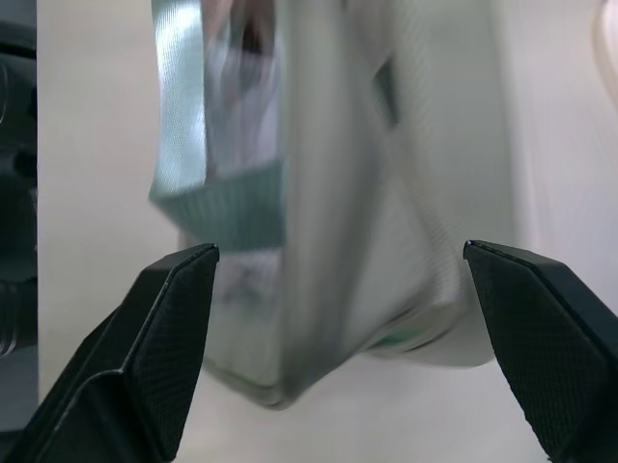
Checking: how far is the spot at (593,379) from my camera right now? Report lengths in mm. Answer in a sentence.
The distance from the camera to the spot at (593,379) is 61 mm.
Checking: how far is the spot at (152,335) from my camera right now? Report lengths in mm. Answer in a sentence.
The distance from the camera to the spot at (152,335) is 64 mm.
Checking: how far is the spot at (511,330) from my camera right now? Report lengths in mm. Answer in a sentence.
The distance from the camera to the spot at (511,330) is 83 mm.
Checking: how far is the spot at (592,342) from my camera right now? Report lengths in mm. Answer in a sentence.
The distance from the camera to the spot at (592,342) is 60 mm.
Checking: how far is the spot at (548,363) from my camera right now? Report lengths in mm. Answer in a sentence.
The distance from the camera to the spot at (548,363) is 70 mm.
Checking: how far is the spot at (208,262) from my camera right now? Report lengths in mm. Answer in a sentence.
The distance from the camera to the spot at (208,262) is 93 mm.
